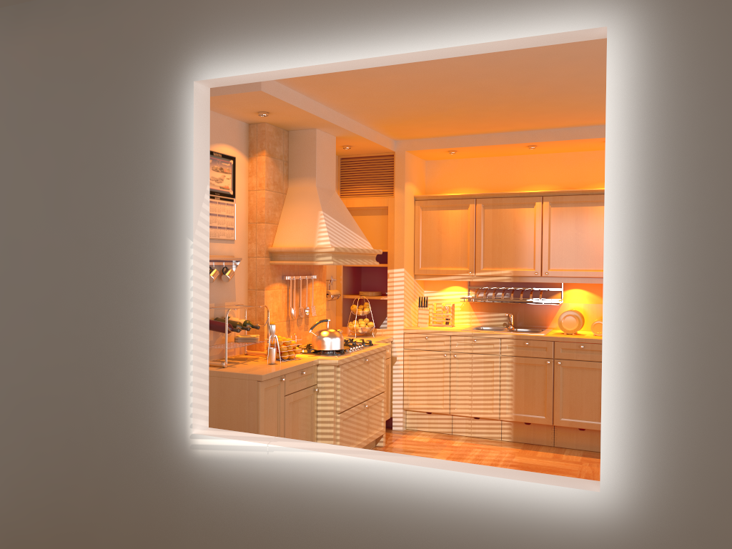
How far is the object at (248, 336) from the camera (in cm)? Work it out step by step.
Edge pixels: (234, 337), (259, 336)
Physical size ≈ 17.5 cm
Size in the image = √((259 − 234)² + (337 − 336)²) = 25 px
Focal length ≈ 630 px
Distance = focal length × physical size / size in the image = 630 × 17.5 / 25 = 441.0 cm
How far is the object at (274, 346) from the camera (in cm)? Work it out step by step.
Edge pixels: (274, 324), (273, 364)
Physical size ≈ 26.8 cm
Size in the image = √((274 − 273)² + (364 − 324)²) = 40 px
Distance = focal length × physical size / size in the image = 630 × 26.8 / 40 = 422.1 cm
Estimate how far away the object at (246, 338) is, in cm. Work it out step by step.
Edge pixels: (234, 338), (259, 338)
Physical size ≈ 17.6 cm
Size in the image = 259 − 234 = 25 px
Distance = focal length × physical size / size in the image = 630 × 17.6 / 25 = 443.5 cm
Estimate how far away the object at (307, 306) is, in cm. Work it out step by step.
Edge pixels: (308, 278), (305, 315)
Physical size ≈ 30.7 cm
Size in the image = √((308 − 305)² + (315 − 278)²) = 37 px
Distance = focal length × physical size / size in the image = 630 × 30.7 / 37 = 522.7 cm
